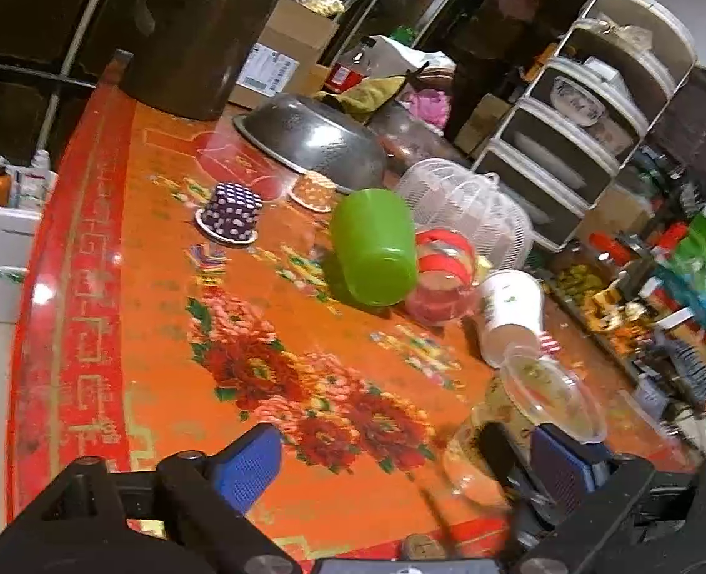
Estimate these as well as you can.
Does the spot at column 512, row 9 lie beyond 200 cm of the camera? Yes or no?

No.

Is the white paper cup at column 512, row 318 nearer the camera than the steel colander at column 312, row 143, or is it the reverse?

The white paper cup.

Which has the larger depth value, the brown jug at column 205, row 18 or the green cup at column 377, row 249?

The brown jug.

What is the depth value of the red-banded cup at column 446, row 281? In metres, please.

Around 0.371 m.

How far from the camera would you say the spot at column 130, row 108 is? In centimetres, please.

Around 47.1 cm.

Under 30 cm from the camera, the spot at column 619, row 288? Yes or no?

No.

